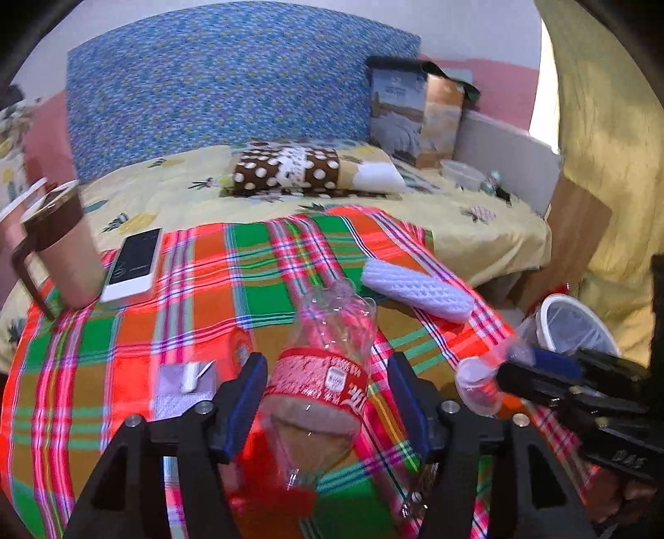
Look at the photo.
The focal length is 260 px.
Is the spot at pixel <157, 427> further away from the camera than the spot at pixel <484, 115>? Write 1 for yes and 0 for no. 0
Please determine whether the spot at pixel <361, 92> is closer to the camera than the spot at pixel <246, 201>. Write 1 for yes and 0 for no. 0
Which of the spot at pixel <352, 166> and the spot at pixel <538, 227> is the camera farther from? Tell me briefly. the spot at pixel <538, 227>
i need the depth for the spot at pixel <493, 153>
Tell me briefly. Its depth is about 94.7 cm.
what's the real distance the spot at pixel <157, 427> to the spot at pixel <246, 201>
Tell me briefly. ~62.1 cm
